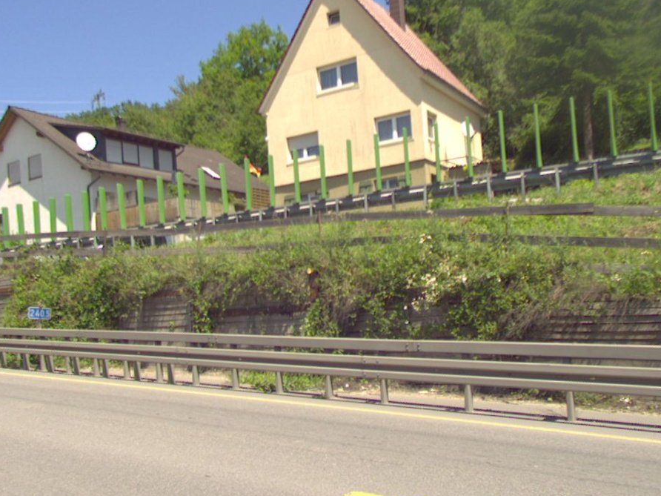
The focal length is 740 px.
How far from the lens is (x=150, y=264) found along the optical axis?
1619 cm

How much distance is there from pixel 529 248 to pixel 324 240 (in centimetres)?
387

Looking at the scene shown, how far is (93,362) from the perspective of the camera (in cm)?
1465

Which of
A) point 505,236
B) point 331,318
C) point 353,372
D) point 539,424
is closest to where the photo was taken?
point 539,424

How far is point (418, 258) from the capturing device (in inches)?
483

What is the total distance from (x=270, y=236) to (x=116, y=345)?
4.27 metres

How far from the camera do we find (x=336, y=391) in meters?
11.3

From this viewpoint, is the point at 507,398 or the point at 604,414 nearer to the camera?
the point at 604,414

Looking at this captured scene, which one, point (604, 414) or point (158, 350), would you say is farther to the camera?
point (158, 350)

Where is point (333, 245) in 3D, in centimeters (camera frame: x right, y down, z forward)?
(4, -5, 1354)

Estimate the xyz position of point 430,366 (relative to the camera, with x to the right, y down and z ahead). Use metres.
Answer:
(1.31, 1.53, 9.86)

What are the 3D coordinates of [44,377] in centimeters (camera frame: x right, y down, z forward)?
(-607, 266, 1512)

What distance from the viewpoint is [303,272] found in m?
13.6

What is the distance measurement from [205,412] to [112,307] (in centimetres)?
753

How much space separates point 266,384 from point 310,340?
42.4 inches

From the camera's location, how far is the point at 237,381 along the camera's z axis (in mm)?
12316

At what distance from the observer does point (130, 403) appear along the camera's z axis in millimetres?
10907

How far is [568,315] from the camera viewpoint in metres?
10.7

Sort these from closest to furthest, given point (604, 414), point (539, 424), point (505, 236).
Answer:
1. point (539, 424)
2. point (604, 414)
3. point (505, 236)

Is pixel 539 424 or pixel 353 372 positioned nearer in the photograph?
pixel 539 424

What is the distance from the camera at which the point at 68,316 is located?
56.6 feet

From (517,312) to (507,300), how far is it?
0.74 feet

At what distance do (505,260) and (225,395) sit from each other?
482cm
